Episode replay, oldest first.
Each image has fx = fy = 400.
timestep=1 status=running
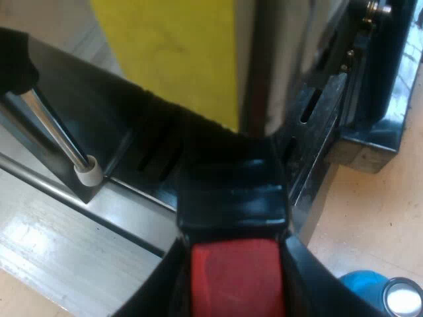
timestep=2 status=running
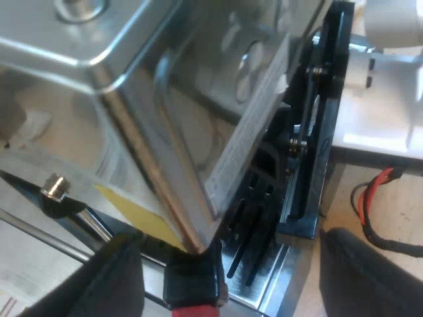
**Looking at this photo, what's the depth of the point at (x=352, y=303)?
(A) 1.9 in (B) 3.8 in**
B

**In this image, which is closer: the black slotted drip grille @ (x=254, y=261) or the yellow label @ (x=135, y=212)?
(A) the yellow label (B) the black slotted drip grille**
A

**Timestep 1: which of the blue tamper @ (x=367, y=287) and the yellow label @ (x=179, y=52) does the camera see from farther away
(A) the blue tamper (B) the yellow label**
A

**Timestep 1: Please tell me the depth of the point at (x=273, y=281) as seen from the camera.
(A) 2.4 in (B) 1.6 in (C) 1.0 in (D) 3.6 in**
D

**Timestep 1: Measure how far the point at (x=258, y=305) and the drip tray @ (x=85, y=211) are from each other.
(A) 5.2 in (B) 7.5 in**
B

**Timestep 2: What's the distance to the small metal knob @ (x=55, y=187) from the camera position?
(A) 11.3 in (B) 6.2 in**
B

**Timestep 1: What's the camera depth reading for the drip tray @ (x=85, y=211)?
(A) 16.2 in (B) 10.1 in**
B

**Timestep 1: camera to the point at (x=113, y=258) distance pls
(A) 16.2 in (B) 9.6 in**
B

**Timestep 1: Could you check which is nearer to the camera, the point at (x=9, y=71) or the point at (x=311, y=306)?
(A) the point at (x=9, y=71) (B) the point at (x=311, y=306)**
B

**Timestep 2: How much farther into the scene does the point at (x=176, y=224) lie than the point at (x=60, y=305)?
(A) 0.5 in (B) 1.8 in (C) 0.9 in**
B

